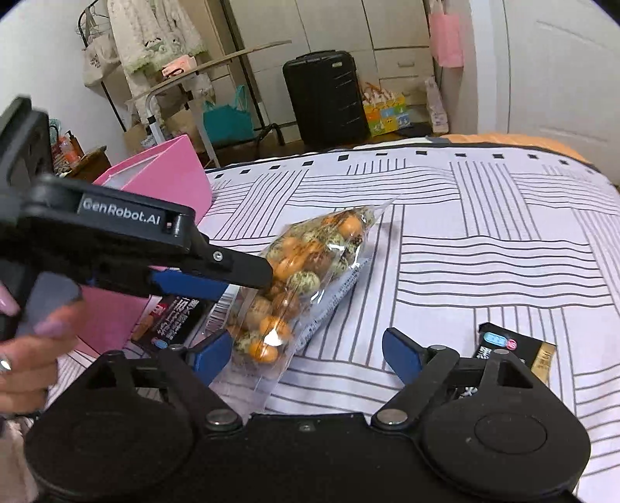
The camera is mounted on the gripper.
<question>What's the depth to the striped bedspread at (484, 251) (m)? If something is missing from the image, reply 'unknown'.</question>
<answer>0.200 meters</answer>
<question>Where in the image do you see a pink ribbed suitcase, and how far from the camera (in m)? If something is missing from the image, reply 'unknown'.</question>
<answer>unknown</answer>
<question>Of point (128, 134) and point (535, 289), which lies nearer to the camera?</question>
<answer>point (535, 289)</answer>
<question>Find any bag. Give the pixel, then the depth in m. If something is missing from the image, reply 'unknown'.</question>
<answer>(310, 251), 0.158 meters</answer>
<question>Point to a black suitcase, then give the depth in m. If something is missing from the image, reply 'unknown'.</question>
<answer>(325, 96), 1.236 meters</answer>
